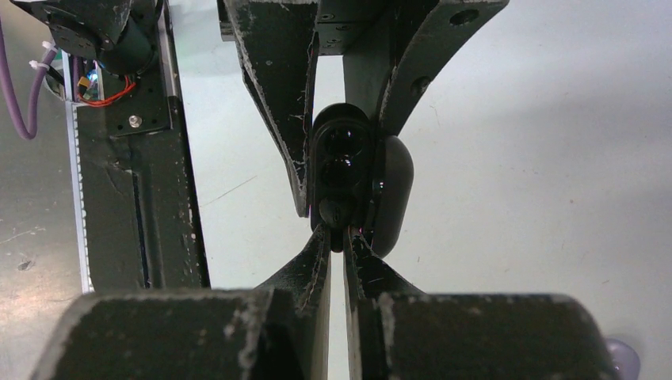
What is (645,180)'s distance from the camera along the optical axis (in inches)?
17.32

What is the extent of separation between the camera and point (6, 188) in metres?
0.387

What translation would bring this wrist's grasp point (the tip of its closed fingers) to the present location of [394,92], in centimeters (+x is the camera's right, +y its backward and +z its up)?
(2.0, 3.1, 5.2)

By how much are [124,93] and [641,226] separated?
0.662 metres

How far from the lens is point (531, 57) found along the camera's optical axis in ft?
1.502

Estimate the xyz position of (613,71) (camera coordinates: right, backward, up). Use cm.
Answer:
(37.8, -46.3, 16.5)

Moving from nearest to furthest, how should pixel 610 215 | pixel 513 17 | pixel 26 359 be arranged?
pixel 26 359
pixel 610 215
pixel 513 17

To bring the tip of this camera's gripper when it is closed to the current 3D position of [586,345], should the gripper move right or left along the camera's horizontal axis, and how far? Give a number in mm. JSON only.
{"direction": "right", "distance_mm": 23}

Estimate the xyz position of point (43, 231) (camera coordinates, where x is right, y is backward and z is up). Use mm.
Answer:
(-334, -382, -45)

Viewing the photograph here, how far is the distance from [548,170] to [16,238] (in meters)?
0.638

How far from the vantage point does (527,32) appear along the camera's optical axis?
18.26 inches

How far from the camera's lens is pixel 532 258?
41.4cm

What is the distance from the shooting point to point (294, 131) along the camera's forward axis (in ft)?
0.423

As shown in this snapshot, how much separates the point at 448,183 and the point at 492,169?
0.062 metres

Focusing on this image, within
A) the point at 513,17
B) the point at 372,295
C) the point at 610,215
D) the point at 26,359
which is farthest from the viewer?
the point at 513,17

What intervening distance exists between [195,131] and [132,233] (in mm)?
138

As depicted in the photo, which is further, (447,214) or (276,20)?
(447,214)

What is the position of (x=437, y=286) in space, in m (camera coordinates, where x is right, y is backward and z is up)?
(0.117, -0.402, -0.113)

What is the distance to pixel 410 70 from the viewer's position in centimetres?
11.2

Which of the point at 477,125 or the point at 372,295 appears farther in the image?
the point at 477,125

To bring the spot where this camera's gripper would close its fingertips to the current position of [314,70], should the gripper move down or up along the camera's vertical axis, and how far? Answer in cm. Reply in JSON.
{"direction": "up", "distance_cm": 5.7}

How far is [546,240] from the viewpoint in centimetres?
41.8

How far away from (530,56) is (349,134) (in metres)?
0.448

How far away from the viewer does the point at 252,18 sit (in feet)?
0.284

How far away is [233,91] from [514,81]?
0.367 metres

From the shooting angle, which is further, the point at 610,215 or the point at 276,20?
the point at 610,215

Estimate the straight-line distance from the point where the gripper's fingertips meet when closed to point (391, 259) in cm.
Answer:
27.0
